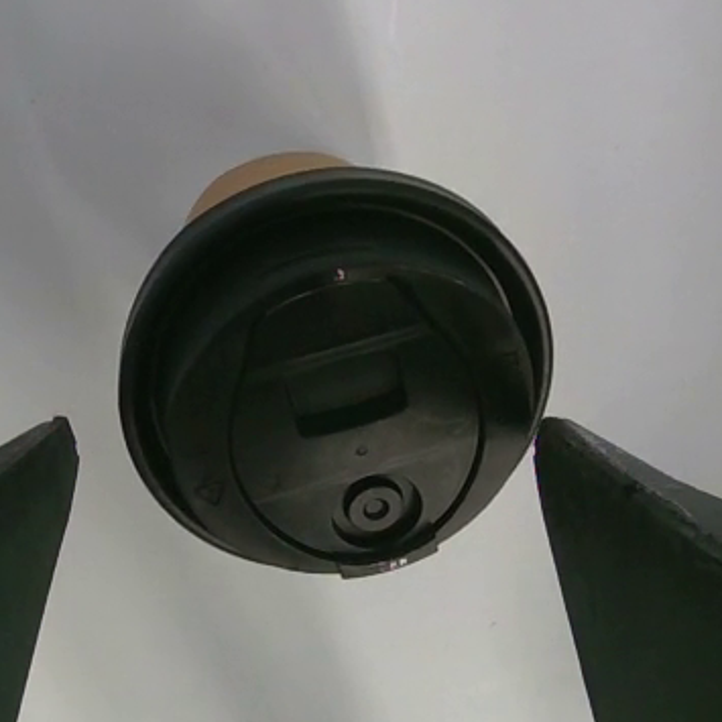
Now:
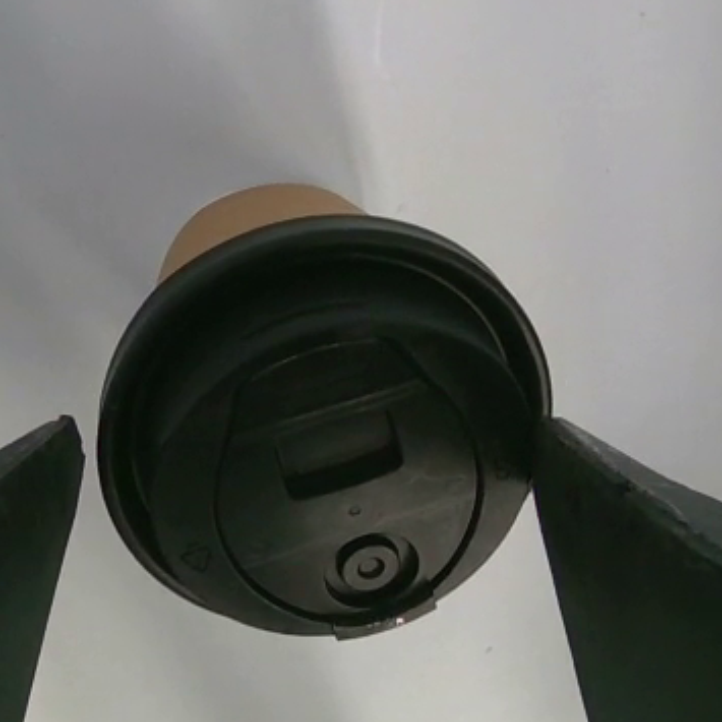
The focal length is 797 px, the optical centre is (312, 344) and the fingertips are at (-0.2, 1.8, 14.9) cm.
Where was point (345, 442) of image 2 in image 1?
[354, 382]
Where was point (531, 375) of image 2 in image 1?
[533, 325]
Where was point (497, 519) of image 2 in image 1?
[497, 465]
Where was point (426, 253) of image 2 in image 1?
[432, 204]
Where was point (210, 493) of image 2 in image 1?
[224, 428]
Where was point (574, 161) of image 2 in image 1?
[584, 135]
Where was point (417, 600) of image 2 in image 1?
[420, 542]
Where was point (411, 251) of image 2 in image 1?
[419, 202]
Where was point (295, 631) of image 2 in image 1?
[303, 568]
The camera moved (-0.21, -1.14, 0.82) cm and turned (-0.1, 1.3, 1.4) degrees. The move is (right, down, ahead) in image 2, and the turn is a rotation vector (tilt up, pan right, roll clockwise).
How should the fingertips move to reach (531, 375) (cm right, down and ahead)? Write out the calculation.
In image 1: (533, 325)
Lens distortion: small
Without the rotation = (533, 325) rotated by (0.1, -1.3, -1.4) degrees = (513, 319)
Shift in y = 319 − 375 = -56 px
Pixels from centre = 319 − 344 = -25 px
Depth = (focal length × move down − pixels from centre × move ahead) / shift = (797 × (-1.14) − (-25) × 0.82) / (-56) = (-908.58 − (-20.5)) / (-56) = -888.08 / (-56) = 15.9 cm
Right of the camera = (x − centre x) × depth / focal length = (531 − 312) × 15.9 / 797 = 4.4 cm
Down from the camera = (y − centre y) × depth / focal length = (375 − 344) × 15.9 / 797 = 0.6 cm
From the fingertips = (right, down, depth) − fingertips = (4.4, 0.6, 15.9) − (-0.2, 1.8, 14.9) = (4.6, -1.2, 1.0) cm
Between the fingers? maybe
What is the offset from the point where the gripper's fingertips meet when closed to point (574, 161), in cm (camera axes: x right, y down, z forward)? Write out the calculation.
In image 1: (584, 135)
Lens distortion: small
Without the rotation = (584, 135) rotated by (0.1, -1.3, -1.4) degrees = (559, 129)
Shift in y = 129 − 161 = -32 px
Pixels from centre = 129 − 344 = -215 px
Depth = (focal length × move down − pixels from centre × move ahead) / shift = (797 × (-1.14) − (-215) × 0.82) / (-32) = (-908.58 − (-176.3)) / (-32) = -732.28 / (-32) = 22.9 cm
Right of the camera = (x − centre x) × depth / focal length = (574 − 312) × 22.9 / 797 = 7.5 cm
Down from the camera = (y − centre y) × depth / focal length = (161 − 344) × 22.9 / 797 = -5.3 cm
From the fingertips = (right, down, depth) − fingertips = (7.5, -5.3, 22.9) − (-0.2, 1.8, 14.9) = (7.7, -7.1, 8.0) cm
Between the fingers? no
